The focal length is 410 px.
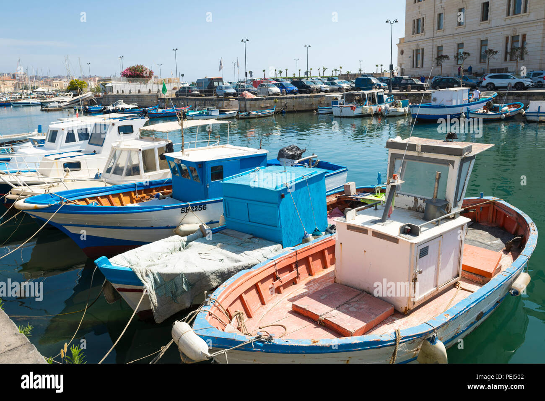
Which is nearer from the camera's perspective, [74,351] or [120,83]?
[74,351]

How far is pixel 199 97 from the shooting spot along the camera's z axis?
60031 mm

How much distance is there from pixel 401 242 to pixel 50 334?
7.50 m

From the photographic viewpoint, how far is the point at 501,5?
51.1 metres

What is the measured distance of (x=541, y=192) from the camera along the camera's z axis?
17.2 m

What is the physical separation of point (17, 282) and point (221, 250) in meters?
6.91

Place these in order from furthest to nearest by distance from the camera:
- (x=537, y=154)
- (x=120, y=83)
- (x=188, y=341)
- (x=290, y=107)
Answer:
1. (x=120, y=83)
2. (x=290, y=107)
3. (x=537, y=154)
4. (x=188, y=341)

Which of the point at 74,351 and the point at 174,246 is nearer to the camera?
the point at 74,351

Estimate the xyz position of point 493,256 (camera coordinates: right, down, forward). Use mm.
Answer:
(4438, 1115, 8156)

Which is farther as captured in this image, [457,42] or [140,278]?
[457,42]

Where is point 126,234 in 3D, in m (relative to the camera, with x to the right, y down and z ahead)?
(-4.14, 0.96, 11.55)

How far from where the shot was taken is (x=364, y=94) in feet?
145

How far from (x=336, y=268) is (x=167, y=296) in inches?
130

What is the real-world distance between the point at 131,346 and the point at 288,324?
3.61 metres

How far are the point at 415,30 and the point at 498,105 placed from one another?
31.5 metres

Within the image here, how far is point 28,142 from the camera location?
21.5 m

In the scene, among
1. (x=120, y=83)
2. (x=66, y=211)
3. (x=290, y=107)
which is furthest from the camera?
(x=120, y=83)

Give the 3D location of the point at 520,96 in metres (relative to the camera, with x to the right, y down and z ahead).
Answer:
(23.97, -10.01, 39.22)

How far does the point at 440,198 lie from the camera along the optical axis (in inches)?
284

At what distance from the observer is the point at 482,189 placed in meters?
17.9

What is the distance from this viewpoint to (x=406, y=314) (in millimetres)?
6582

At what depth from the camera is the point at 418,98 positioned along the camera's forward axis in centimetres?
4722

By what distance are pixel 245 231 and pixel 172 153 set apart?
185 inches
